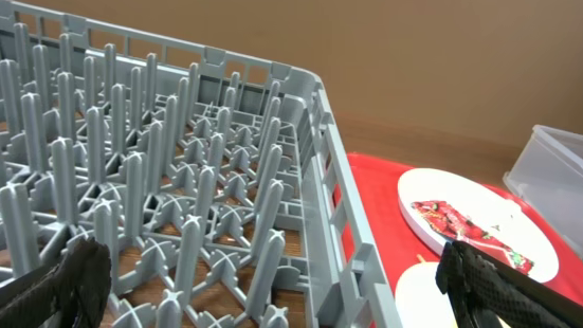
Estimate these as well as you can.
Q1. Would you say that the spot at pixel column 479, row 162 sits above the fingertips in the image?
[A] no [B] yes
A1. B

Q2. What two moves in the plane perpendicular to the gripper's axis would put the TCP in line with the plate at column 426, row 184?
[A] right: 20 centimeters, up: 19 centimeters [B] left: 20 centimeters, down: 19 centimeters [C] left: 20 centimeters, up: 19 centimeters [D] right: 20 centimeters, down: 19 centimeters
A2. D

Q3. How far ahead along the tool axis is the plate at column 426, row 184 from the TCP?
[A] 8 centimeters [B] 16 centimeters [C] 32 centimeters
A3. C

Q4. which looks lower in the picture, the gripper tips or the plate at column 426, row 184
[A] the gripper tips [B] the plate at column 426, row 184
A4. A

